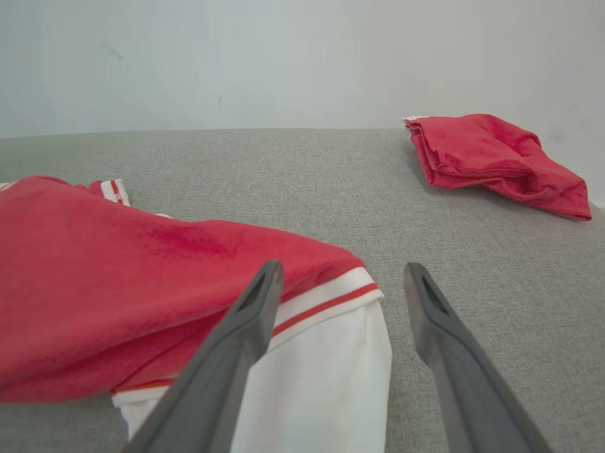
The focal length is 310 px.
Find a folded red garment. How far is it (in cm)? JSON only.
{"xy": [493, 156], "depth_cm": 27.6}
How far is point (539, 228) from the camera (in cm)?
25.8
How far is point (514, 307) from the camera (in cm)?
19.3
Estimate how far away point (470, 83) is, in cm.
60.6
